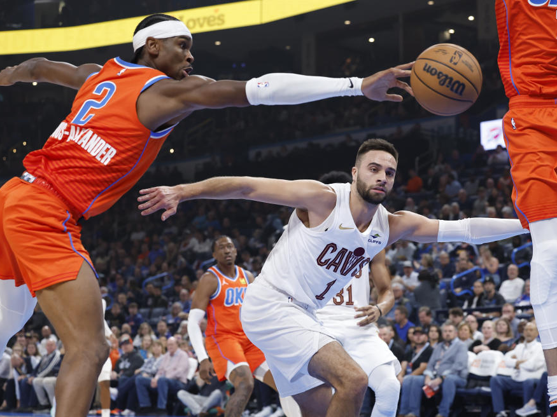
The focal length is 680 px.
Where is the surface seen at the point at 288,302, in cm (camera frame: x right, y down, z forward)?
(7, 63, 455)

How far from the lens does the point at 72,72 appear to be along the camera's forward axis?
4.22 metres

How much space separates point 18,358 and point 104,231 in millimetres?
9935

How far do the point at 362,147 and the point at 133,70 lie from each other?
1710 mm

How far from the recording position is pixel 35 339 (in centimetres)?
1551

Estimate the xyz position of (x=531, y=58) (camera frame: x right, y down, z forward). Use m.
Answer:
(1.41, -0.84, 3.79)

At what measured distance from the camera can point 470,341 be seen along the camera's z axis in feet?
31.9

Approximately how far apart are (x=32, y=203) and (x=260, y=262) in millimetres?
13463

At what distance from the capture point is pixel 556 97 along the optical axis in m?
3.76

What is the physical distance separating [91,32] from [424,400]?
17.3m

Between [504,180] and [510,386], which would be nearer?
[510,386]

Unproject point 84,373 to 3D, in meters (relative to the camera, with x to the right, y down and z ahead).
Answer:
(-0.90, 0.77, 3.20)

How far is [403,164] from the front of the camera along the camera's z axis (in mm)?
20280

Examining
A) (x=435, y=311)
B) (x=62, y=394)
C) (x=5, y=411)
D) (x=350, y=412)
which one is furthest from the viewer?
(x=5, y=411)

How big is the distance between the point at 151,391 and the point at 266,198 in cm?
927

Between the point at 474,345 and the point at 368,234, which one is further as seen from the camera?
the point at 474,345

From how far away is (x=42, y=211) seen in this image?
3468 mm

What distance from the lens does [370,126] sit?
74.1 feet

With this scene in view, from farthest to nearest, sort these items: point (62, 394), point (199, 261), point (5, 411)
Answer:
point (199, 261) > point (5, 411) > point (62, 394)

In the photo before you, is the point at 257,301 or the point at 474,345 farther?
the point at 474,345

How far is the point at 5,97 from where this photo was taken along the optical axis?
92.3 feet

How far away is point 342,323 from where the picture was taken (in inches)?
230

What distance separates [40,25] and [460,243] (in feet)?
54.0
